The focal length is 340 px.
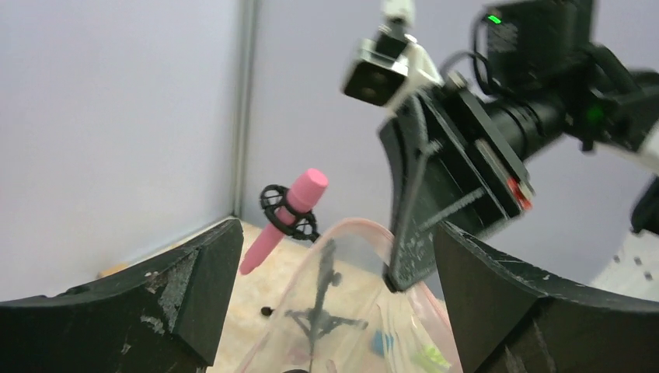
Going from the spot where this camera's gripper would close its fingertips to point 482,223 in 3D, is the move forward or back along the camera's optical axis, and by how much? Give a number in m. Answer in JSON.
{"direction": "forward", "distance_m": 0.056}

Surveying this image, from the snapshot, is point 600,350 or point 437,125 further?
point 437,125

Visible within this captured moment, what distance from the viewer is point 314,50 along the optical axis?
786 millimetres

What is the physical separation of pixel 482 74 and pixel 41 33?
587 millimetres

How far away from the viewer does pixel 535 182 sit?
2.209ft

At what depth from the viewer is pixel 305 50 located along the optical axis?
0.794 meters

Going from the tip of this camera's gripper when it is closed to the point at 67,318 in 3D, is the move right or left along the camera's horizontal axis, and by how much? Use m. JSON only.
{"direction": "left", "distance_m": 0.044}

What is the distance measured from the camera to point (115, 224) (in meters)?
0.663

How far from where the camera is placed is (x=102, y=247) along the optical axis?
0.652m

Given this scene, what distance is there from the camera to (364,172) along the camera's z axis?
81.7cm

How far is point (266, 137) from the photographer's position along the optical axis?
0.904 metres

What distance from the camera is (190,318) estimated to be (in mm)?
99

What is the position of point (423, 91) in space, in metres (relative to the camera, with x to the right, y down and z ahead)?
(0.057, -0.062, 0.216)

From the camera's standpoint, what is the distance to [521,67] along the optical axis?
0.786 feet

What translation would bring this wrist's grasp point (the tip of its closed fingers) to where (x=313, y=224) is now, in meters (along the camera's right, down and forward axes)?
(-0.033, 0.041, 0.378)

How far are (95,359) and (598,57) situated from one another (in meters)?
0.324

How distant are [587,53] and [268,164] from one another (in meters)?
0.775

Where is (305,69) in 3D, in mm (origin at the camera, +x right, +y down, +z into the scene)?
(-72, -282, 807)

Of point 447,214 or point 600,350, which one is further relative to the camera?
point 447,214

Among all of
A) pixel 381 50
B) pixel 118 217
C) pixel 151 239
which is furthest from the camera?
pixel 151 239

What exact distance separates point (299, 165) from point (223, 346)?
1.555 ft

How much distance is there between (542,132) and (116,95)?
0.655 m

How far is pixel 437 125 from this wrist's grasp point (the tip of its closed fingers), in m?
0.106

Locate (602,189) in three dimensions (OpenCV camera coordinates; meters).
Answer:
(0.508, 0.006, 0.630)

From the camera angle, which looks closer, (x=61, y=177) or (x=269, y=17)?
(x=61, y=177)

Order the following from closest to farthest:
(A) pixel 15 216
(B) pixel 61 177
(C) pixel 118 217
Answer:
(A) pixel 15 216 < (B) pixel 61 177 < (C) pixel 118 217

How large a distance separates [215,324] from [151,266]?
0.039 meters
